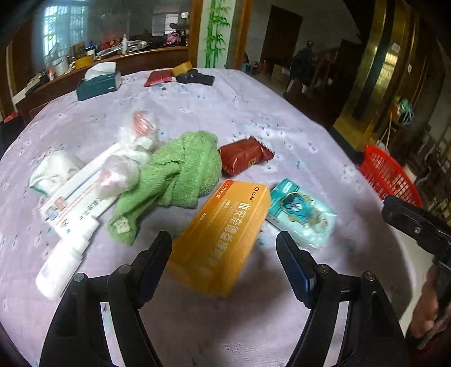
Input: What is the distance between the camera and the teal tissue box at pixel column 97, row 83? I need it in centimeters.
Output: 34.4
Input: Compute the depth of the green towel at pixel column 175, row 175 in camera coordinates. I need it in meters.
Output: 0.146
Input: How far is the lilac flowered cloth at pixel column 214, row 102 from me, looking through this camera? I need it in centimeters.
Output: 34.9
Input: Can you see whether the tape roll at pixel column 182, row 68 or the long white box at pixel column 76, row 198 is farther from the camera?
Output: tape roll
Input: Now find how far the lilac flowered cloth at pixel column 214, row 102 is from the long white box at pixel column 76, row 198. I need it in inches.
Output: 12.8
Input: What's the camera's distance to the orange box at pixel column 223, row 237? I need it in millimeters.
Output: 125
